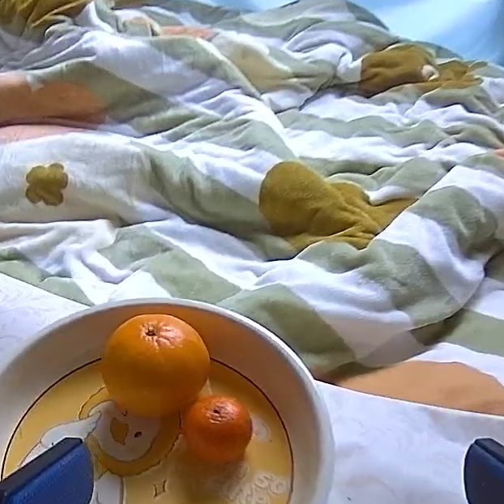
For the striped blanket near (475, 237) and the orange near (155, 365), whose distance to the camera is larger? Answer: The striped blanket is deeper.
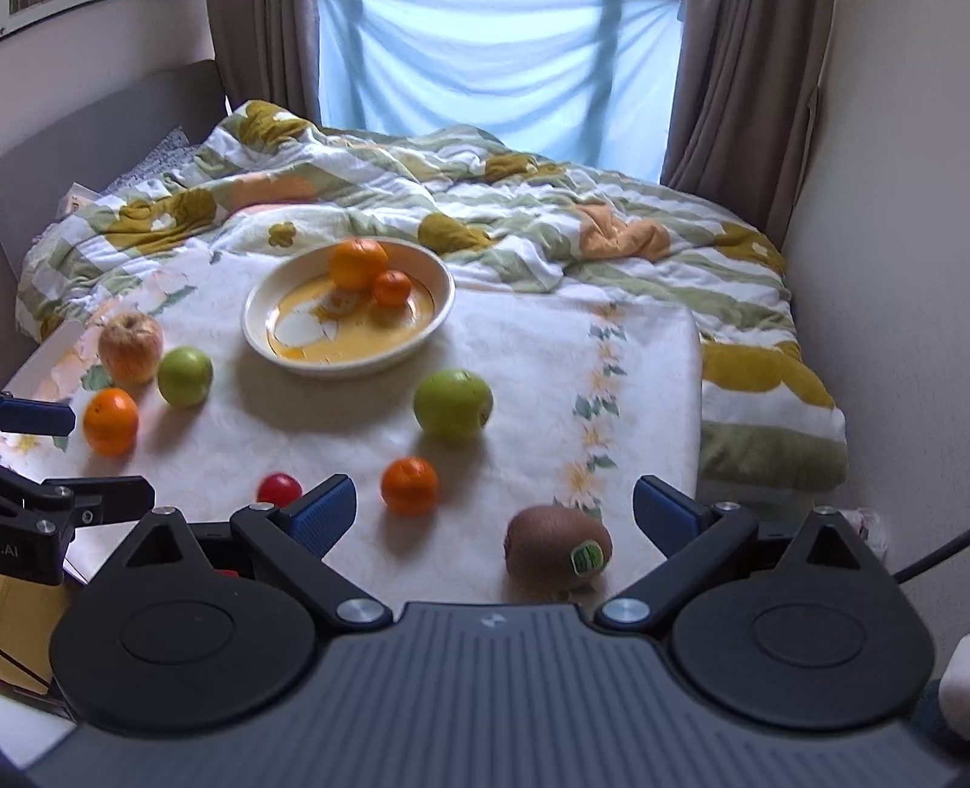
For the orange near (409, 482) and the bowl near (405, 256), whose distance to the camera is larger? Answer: The bowl is deeper.
